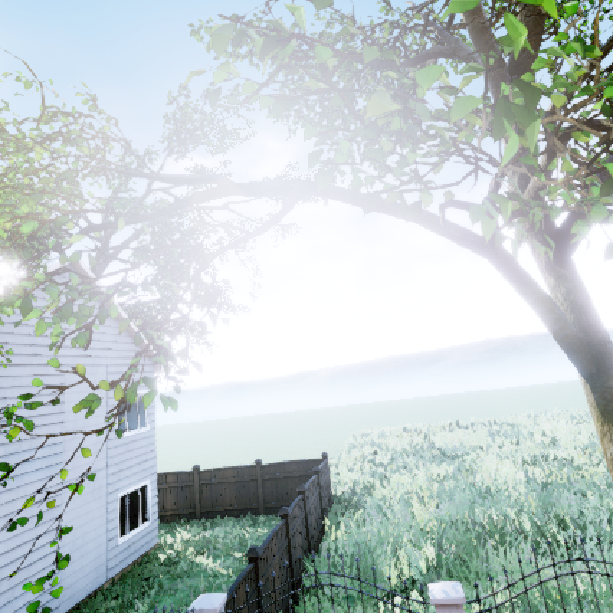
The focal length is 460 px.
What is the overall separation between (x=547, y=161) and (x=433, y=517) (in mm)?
12689

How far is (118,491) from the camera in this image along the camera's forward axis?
1519 centimetres

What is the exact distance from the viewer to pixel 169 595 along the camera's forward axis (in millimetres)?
13048

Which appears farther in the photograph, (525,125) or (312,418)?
(312,418)

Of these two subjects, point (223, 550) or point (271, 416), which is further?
point (271, 416)

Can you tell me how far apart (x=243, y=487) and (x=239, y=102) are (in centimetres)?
1985

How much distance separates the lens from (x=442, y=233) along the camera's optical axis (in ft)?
19.9

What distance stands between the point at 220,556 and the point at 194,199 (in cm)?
1341

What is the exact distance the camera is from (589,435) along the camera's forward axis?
92.3 ft

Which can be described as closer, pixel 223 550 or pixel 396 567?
pixel 396 567

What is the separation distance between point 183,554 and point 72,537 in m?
4.01

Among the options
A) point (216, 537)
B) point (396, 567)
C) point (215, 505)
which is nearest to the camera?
point (396, 567)

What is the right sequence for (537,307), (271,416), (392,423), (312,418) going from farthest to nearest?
(271,416) > (312,418) > (392,423) > (537,307)

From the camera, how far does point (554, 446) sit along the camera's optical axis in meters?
25.9

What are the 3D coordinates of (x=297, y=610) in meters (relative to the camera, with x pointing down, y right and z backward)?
(6.77, -0.22, -11.51)

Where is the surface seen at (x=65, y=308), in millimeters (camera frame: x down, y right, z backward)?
(-7, -1983, -3802)

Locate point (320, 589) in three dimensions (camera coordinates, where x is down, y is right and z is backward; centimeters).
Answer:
(693, 33, -1263)

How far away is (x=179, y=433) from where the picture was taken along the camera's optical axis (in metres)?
64.4

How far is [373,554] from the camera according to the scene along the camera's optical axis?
13.4 m

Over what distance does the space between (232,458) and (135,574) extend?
22967 mm

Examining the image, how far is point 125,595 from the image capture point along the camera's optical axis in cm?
1337

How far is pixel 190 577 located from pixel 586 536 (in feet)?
35.4

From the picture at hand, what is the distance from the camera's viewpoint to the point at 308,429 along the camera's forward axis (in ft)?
167
